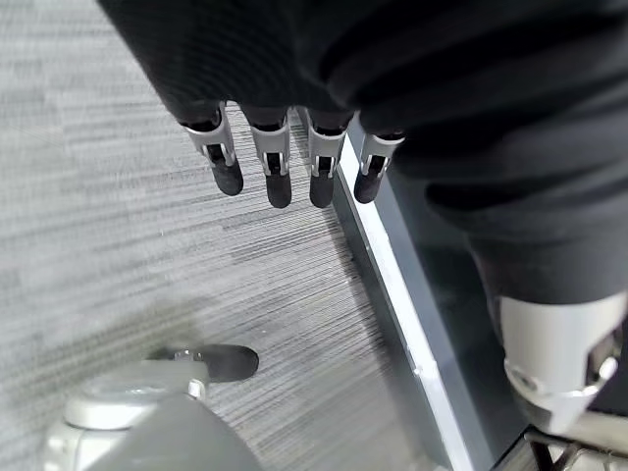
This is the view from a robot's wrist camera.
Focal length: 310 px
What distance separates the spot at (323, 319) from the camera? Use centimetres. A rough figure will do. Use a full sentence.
The distance from the camera to the spot at (323, 319) is 68 centimetres.

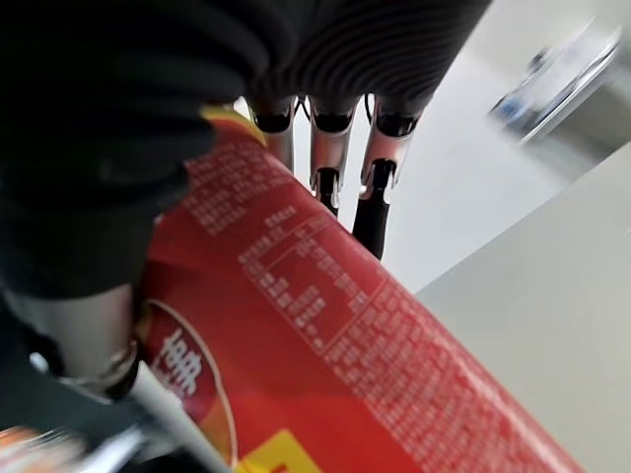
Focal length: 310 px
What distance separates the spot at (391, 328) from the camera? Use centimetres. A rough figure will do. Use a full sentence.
The distance from the camera to the spot at (391, 328) is 8 centimetres.

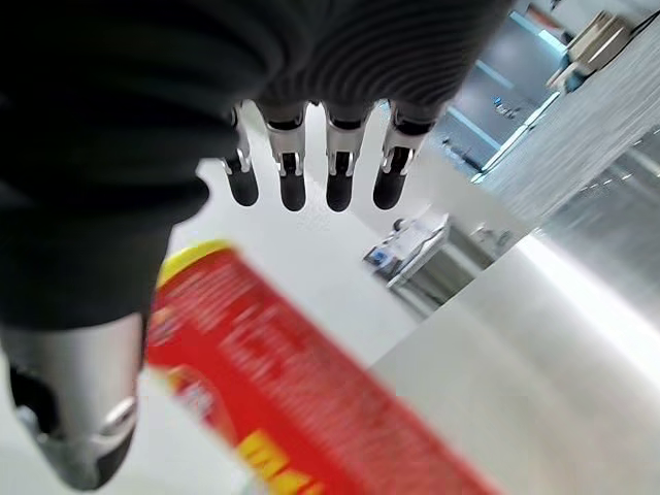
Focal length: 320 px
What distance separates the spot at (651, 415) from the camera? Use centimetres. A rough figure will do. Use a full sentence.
The distance from the camera to the spot at (651, 415) is 28 centimetres.

